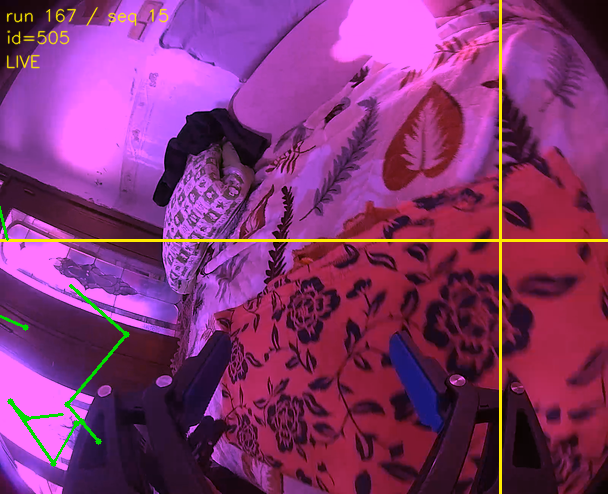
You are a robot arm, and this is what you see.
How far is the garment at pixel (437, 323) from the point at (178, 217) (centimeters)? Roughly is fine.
66 centimetres
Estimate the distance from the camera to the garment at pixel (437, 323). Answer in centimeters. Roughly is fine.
14 centimetres
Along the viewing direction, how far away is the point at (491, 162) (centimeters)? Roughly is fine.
15 centimetres
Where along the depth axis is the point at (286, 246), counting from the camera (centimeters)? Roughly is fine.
38 centimetres
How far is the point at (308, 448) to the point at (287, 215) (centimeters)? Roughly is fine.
36 centimetres
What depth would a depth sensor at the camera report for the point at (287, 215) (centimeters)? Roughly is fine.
41 centimetres
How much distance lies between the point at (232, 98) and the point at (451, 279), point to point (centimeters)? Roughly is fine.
75 centimetres
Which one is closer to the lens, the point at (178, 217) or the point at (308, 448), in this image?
the point at (308, 448)
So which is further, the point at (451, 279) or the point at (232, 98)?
the point at (232, 98)
